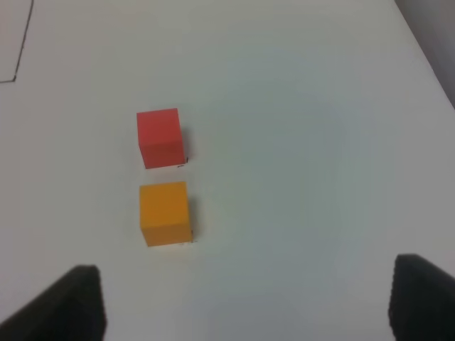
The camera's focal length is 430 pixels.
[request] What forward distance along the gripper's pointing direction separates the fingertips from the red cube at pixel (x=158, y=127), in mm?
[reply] Approximately 290 mm
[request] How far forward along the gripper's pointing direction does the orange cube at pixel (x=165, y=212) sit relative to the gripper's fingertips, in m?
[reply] Approximately 0.216 m
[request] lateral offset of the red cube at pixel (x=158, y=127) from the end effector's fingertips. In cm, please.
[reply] Left: 6.7 cm
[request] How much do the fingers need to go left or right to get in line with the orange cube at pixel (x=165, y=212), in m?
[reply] Left: 0.054 m
